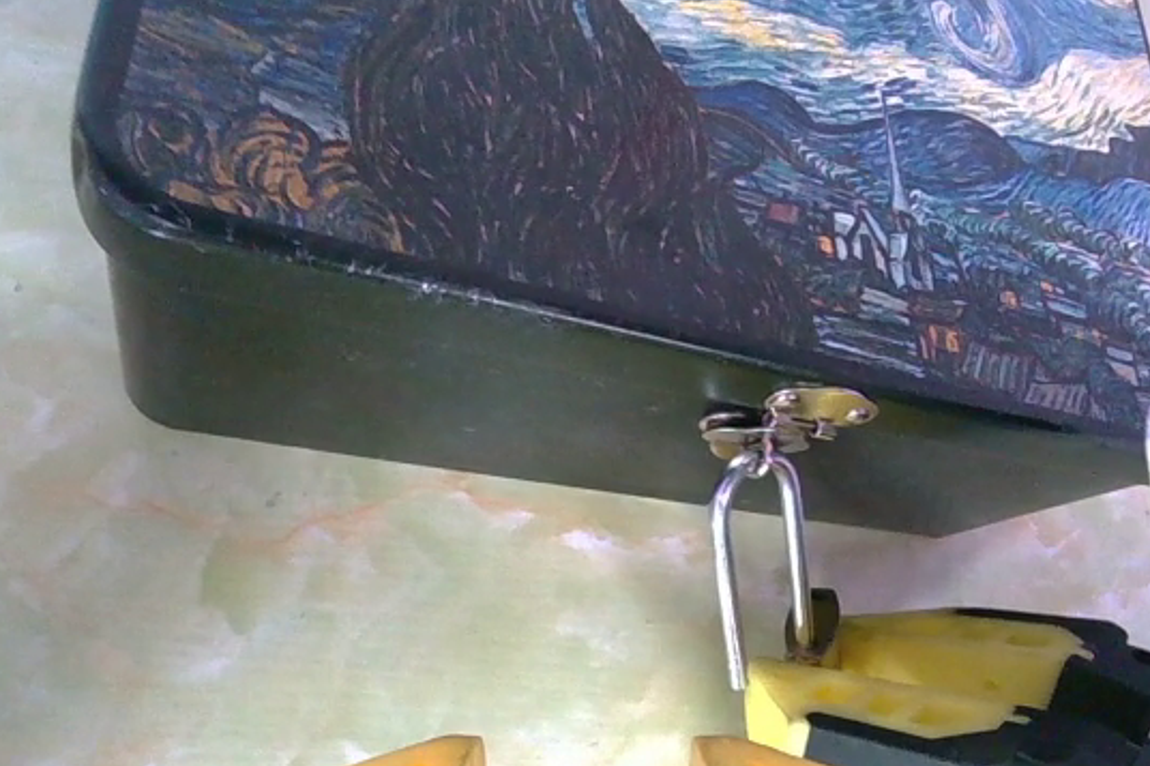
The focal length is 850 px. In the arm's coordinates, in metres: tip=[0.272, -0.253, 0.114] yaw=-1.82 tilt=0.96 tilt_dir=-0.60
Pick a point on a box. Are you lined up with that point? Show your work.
Box: at (488, 211)
Where the gripper would land if lowered vertically: (381, 749)
Error right in the image ≈ -0.012 m, ignoring height (the point only appears right of the landing spot because of the viewpoint)
Error up in the image ≈ 0.073 m
Image right, in the arm's axes = (cos(yaw), sin(yaw)) = (cos(-1.82), sin(-1.82)) = (-0.247, -0.969)
Image up, in the arm's axes = (-sin(yaw), cos(yaw)) = (0.969, -0.247)
Move = error right × image right + error up × image up = -0.012 × (-0.247, -0.969) + 0.073 × (0.969, -0.247) = (0.074, -0.006) m
New position = tip + move = (0.272, -0.253) + (0.074, -0.006) = (0.346, -0.259) m
Length of the move = √(0.074² + (-0.006)²) = 0.074 m
Lined up (within 0.02 m)? 0.074 ≥ 0.02, so no
